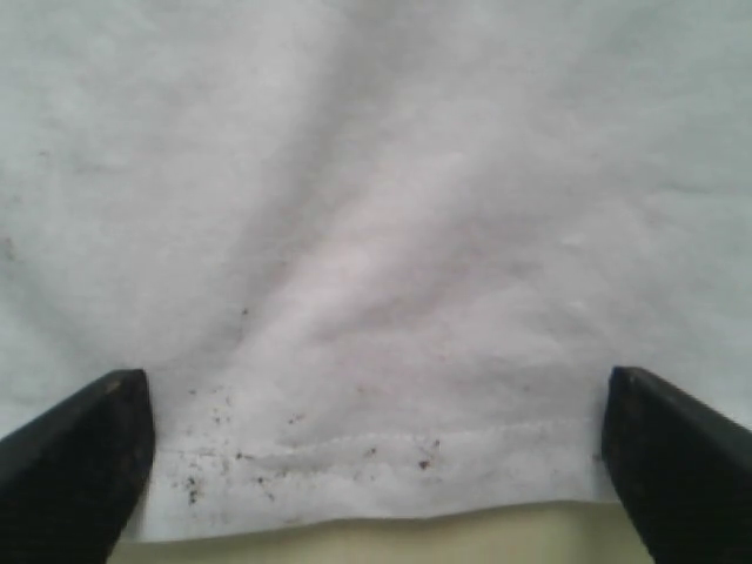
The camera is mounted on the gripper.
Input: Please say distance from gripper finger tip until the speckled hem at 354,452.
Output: I'd put it at 1.0 centimeters.
